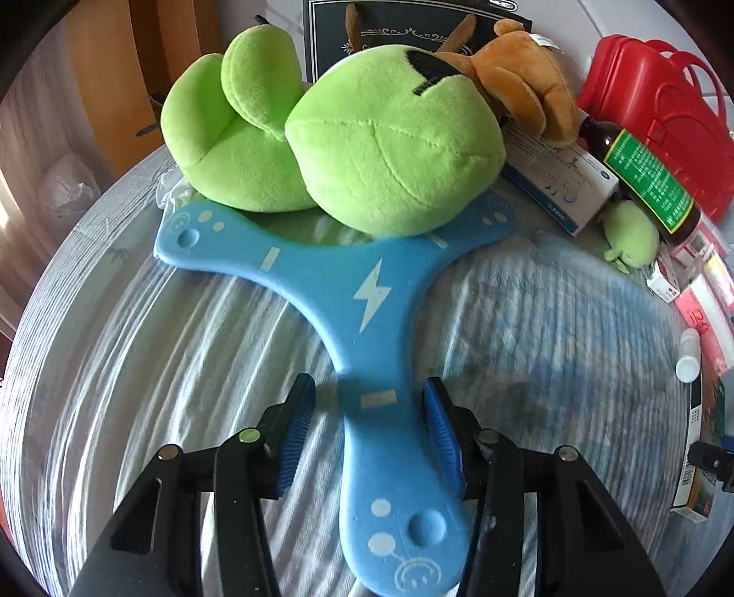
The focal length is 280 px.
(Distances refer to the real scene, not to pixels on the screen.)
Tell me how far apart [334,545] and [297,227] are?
0.17 m

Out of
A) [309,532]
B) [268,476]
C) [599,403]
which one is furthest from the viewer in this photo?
[599,403]

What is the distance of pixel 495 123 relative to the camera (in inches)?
2.99

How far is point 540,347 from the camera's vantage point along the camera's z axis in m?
0.13

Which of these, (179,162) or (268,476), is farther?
(179,162)

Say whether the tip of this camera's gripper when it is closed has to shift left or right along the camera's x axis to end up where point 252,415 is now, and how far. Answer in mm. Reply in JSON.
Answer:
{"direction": "left", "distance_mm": 49}

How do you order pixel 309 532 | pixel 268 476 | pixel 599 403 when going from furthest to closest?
pixel 599 403 > pixel 309 532 > pixel 268 476

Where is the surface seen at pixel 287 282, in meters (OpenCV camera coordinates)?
(-0.038, -0.014, 0.135)

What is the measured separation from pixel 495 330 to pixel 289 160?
0.432ft

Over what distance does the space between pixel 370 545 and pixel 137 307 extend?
181 millimetres

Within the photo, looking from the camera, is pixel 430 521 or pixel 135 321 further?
pixel 135 321

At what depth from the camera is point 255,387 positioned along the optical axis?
4.61 inches

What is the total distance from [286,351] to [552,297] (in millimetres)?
157

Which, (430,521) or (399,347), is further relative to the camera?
(399,347)

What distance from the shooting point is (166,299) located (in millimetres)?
137

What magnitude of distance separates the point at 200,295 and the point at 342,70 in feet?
0.44

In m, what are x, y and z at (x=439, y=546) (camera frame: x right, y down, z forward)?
(0.027, 0.087, 0.075)

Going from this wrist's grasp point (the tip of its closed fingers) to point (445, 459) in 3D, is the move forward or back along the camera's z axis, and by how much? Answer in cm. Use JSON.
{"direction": "back", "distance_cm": 5.0}

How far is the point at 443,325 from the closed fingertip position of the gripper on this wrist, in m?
0.05

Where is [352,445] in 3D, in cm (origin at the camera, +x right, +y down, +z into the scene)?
(-0.5, 5.2, 10.0)

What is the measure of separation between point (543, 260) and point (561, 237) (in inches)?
1.67

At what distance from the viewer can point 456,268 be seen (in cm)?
15.5

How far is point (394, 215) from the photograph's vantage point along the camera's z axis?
10.5 centimetres

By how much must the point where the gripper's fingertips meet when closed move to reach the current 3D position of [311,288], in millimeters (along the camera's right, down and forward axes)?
(-26, -45, 3)

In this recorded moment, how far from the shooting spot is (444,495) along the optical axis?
0.09 m

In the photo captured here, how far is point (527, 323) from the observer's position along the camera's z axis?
13.8 centimetres

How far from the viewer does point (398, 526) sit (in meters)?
0.08
